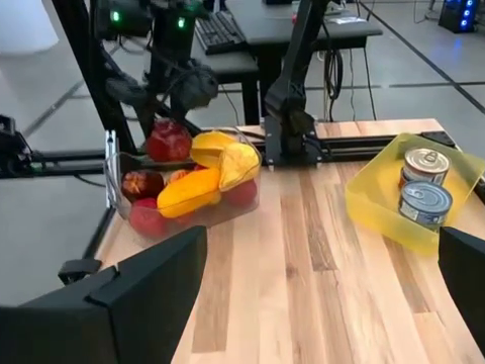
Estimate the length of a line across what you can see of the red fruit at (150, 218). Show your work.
True size: about 5.0 cm
Opposite edges: (133, 228), (160, 213)
Apparent size = sqrt((160 - 133)^2 + (228 - 213)^2) = 31 px
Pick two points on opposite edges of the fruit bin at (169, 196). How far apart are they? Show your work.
True size: about 26.9 cm
Opposite edges: (113, 205), (259, 160)
Apparent size = sqrt((259 - 113)^2 + (205 - 160)^2) = 153 px
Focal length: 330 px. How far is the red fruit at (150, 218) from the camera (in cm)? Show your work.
Distance from the camera = focal length * true size / apparent size = 330 * 5.0 / 31 = 53.2 cm
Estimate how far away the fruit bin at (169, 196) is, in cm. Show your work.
Distance from the camera = focal length * true size / apparent size = 330 * 26.9 / 153 = 58.0 cm
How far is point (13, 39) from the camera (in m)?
3.490
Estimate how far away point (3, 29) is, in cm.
341.2
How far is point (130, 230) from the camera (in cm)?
59.6
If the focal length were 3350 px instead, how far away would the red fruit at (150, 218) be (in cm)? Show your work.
Distance from the camera = focal length * true size / apparent size = 3350 * 5.0 / 31 = 540.3 cm
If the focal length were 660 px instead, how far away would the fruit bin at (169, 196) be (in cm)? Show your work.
Distance from the camera = focal length * true size / apparent size = 660 * 26.9 / 153 = 116.0 cm
